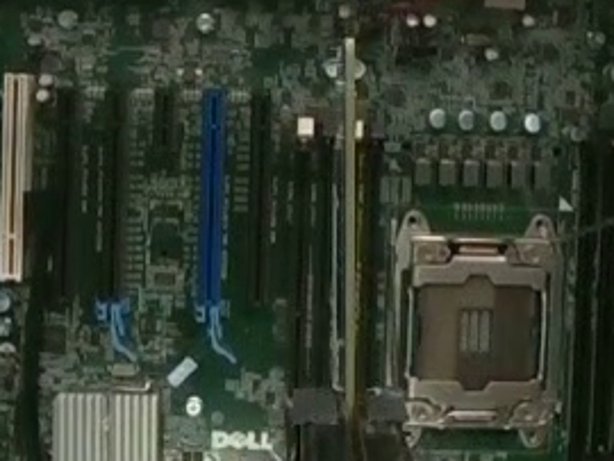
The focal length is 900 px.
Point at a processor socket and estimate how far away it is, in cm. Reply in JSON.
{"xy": [476, 294], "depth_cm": 38.9}
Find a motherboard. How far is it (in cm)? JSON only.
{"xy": [162, 225], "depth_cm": 38.5}
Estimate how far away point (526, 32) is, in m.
0.392
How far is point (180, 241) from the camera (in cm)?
38.5
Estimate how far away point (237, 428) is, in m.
0.388
